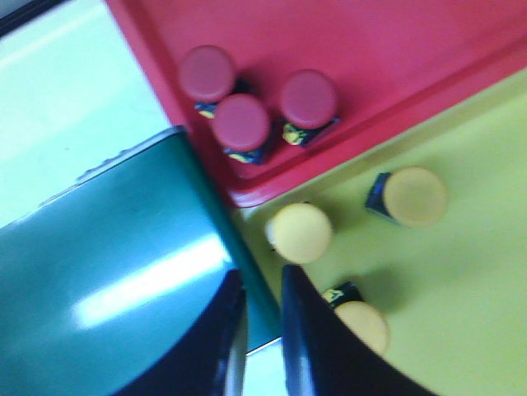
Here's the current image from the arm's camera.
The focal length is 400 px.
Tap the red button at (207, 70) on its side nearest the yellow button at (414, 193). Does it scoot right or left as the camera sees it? left
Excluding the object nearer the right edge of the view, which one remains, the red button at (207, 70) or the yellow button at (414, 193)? the red button
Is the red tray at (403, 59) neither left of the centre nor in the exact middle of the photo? yes
